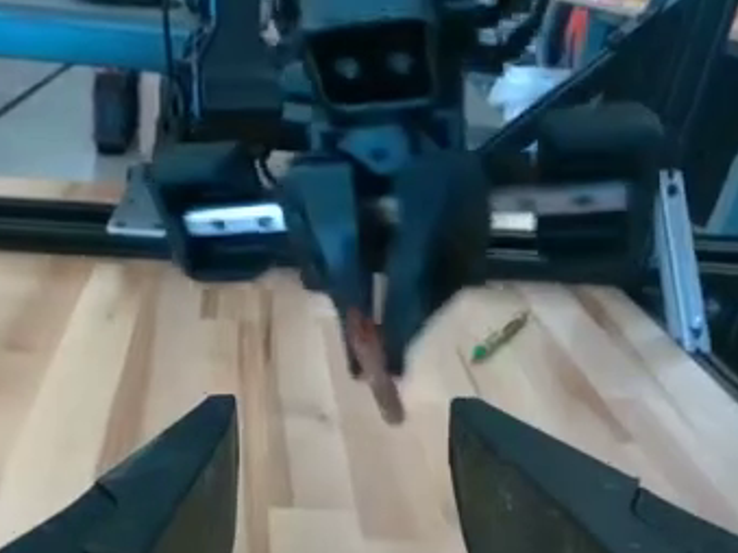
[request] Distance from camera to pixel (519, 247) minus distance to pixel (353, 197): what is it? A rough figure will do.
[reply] It's 0.39 m farther away.
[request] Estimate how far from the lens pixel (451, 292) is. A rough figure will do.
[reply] Estimated at 0.26 m.
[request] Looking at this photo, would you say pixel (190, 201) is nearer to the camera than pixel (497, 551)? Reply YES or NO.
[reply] NO
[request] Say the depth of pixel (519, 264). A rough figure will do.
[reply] Roughly 0.63 m.
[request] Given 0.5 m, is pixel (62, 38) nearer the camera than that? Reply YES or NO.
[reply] NO
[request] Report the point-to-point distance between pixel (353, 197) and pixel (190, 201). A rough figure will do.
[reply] About 0.08 m.
